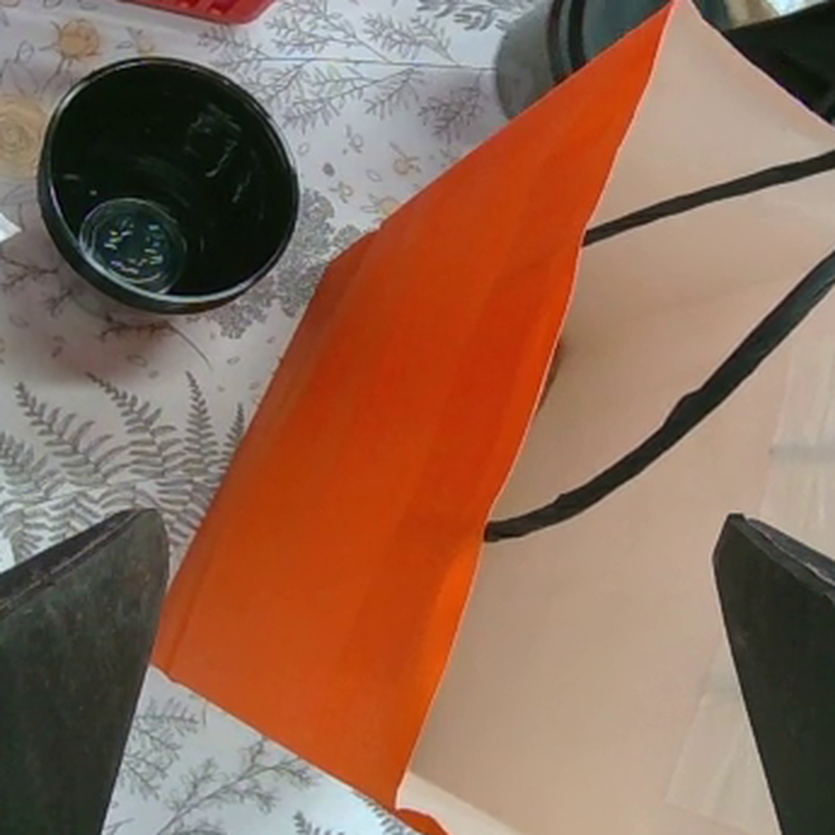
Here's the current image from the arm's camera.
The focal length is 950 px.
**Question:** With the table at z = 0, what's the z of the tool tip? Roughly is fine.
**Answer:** 305mm

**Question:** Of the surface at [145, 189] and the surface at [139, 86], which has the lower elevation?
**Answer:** the surface at [145, 189]

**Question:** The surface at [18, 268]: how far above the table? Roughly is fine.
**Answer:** 0mm

